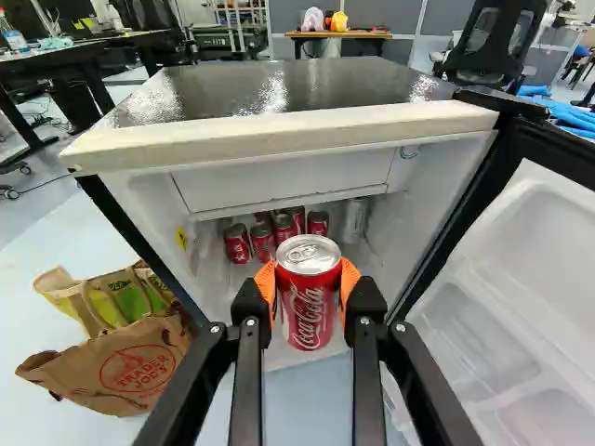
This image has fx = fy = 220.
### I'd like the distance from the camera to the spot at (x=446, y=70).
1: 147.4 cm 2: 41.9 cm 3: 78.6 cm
1

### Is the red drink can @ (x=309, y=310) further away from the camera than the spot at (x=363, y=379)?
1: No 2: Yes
2

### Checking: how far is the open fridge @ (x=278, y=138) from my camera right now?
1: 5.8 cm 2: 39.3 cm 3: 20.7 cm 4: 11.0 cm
3

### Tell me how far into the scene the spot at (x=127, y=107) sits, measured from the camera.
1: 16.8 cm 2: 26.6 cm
2

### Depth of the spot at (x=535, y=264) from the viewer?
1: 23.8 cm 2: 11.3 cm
1

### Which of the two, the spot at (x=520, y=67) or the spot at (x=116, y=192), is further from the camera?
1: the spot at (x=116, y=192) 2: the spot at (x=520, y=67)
2

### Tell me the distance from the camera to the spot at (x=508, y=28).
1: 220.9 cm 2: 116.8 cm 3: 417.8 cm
2

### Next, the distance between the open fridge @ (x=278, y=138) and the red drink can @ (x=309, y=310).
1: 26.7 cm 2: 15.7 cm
2

